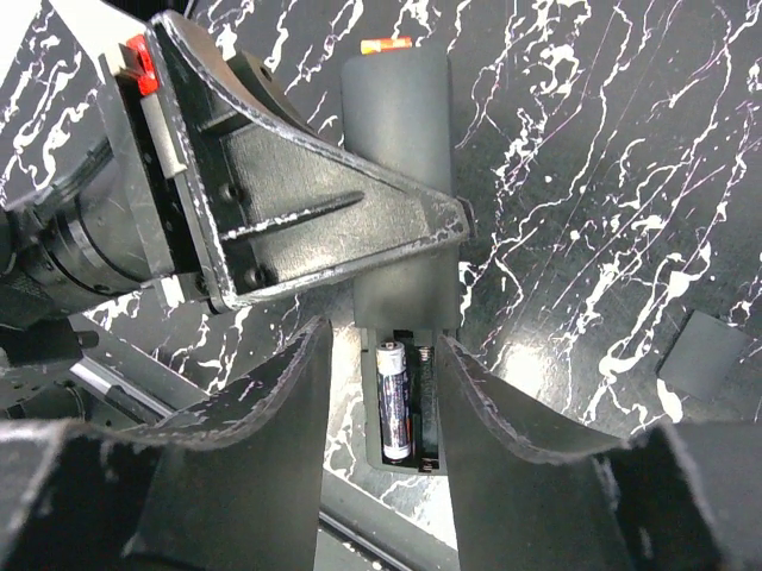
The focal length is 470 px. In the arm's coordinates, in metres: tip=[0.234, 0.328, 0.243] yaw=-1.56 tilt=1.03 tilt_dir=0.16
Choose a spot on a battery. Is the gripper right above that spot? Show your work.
Battery: pixel (389, 356)
Where the gripper would land: (389, 351)
Offset right in the picture: about 0.000 m
Offset up in the picture: about -0.001 m
Picture right, in the arm's axes = (cos(yaw), sin(yaw)) = (cos(-1.56), sin(-1.56)) = (0.011, -1.000)
Picture up, in the arm's axes = (-sin(yaw), cos(yaw)) = (1.000, 0.011)
Move = offset right * picture right + offset up * picture up = 0.000 * (0.011, -1.000) + (-0.001) * (1.000, 0.011) = (-0.001, 0.000) m
New position = tip + move = (0.234, 0.328) + (-0.001, 0.000) = (0.233, 0.328) m
Distance to move = sqrt((-0.001)^2 + 0.000^2) = 0.001 m
Lined up (within 0.02 m)? 0.001 < 0.02, so yes
